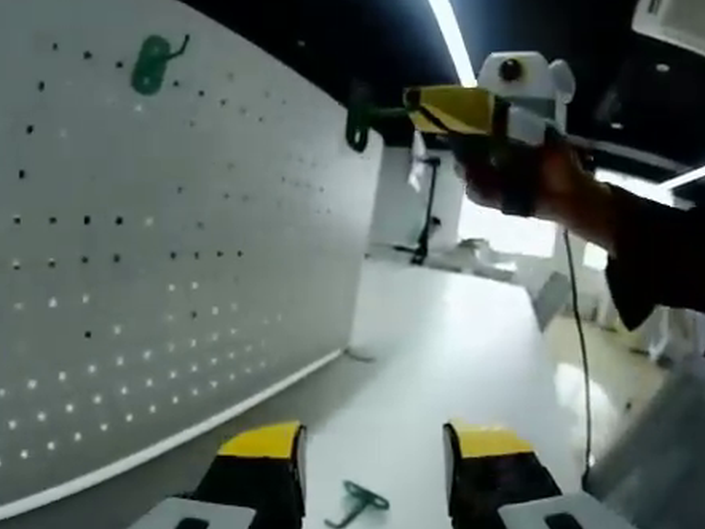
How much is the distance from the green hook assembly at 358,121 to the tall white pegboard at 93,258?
18.9 cm
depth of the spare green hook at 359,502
23.0 cm
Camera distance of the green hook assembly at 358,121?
17.8 cm
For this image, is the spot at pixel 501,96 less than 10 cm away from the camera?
no
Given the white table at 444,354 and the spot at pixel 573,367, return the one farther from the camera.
the spot at pixel 573,367
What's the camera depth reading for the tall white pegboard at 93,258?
17.5 cm
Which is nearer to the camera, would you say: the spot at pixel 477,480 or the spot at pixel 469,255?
the spot at pixel 477,480
